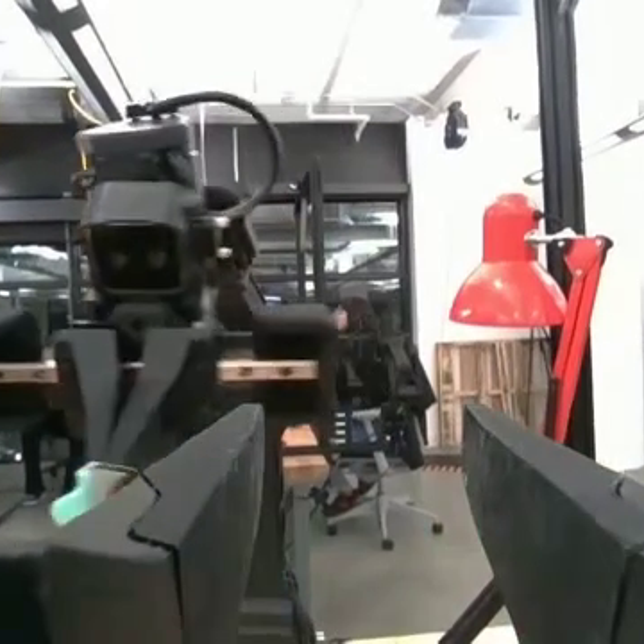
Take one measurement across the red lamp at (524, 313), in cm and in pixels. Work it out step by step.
Real span ≈ 13.3 cm
Opposite edges: (456, 298), (589, 329)
Span in the image = √((589 - 456)² + (329 - 298)²) = 137 px
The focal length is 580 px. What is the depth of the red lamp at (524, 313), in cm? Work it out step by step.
Distance = focal length × real span / span in the image = 580 × 13.3 / 137 = 56.3 cm
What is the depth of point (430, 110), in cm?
506.3
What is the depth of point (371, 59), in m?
4.18
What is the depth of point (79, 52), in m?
2.38
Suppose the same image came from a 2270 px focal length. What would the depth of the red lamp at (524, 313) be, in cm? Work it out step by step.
Distance = focal length × real span / span in the image = 2270 × 13.3 / 137 = 220.4 cm
